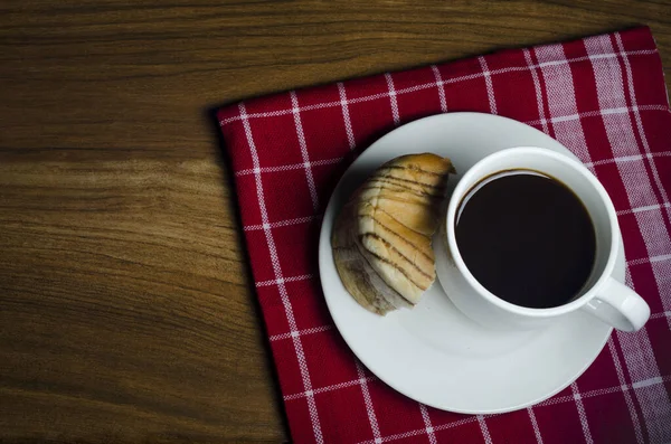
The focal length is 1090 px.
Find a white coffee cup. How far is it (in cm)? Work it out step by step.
Pixel: (599, 279)
Endpoints: (454, 189), (644, 323)
Size in pixels = sqrt((644 - 454)^2 + (323 - 189)^2) = 232 px
Real size ≈ 11.0 cm
Distance = focal length * real size / size in pixels = 1090 * 11.0 / 232 = 51.7 cm
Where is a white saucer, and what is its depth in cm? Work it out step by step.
Pixel: (435, 323)
Endpoints: (402, 126), (493, 411)
Size in pixels = sqrt((493 - 402)^2 + (411 - 126)^2) = 299 px
Real size ≈ 15.7 cm
Distance = focal length * real size / size in pixels = 1090 * 15.7 / 299 = 57.2 cm
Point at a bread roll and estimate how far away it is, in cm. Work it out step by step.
Pixel: (391, 233)
Endpoints: (366, 308), (418, 154)
Size in pixels = sqrt((418 - 366)^2 + (308 - 154)^2) = 163 px
Real size ≈ 7.9 cm
Distance = focal length * real size / size in pixels = 1090 * 7.9 / 163 = 52.8 cm
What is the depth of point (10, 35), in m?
0.63
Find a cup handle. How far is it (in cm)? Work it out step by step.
Pixel: (618, 306)
Endpoints: (593, 298), (648, 318)
Size in pixels = sqrt((648 - 593)^2 + (318 - 298)^2) = 59 px
Real size ≈ 2.7 cm
Distance = focal length * real size / size in pixels = 1090 * 2.7 / 59 = 49.9 cm
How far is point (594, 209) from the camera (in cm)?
52.6
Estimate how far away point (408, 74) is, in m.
0.62
